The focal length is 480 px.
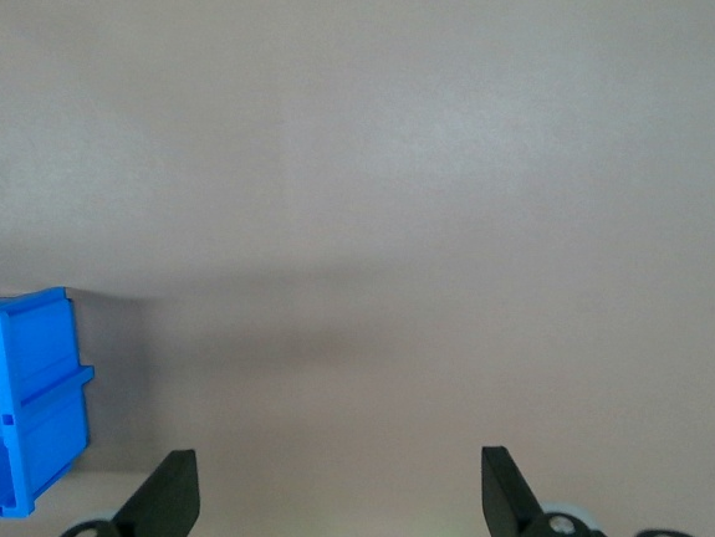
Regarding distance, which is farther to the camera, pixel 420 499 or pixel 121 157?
pixel 420 499

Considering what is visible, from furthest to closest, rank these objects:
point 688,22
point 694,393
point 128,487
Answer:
point 128,487 > point 694,393 > point 688,22

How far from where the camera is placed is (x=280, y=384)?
685mm

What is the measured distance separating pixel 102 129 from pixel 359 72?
1.141 ft

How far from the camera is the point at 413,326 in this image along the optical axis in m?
0.658

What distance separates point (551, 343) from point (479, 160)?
0.875 ft

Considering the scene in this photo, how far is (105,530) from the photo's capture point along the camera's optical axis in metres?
0.106

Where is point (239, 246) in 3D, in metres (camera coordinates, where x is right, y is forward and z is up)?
(-0.159, 0.658, 0.029)

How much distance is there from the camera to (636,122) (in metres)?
0.597

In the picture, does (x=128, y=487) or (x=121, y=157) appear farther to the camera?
(x=128, y=487)

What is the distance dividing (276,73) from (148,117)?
7.04 inches

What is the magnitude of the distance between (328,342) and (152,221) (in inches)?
11.46

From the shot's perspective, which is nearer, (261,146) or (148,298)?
(261,146)

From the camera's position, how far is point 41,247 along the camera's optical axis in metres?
0.678

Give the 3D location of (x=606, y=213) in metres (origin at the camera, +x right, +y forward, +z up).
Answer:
(0.325, 0.617, 0.072)

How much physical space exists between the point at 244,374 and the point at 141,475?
0.233 m

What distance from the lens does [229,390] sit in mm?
692

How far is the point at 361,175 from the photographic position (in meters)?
0.632

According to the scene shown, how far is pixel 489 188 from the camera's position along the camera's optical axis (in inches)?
24.54

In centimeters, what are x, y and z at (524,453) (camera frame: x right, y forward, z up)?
(24.0, 67.6, -26.6)

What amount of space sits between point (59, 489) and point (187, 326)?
34.1cm

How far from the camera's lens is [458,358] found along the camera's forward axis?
0.661m

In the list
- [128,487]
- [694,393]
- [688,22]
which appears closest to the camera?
[688,22]
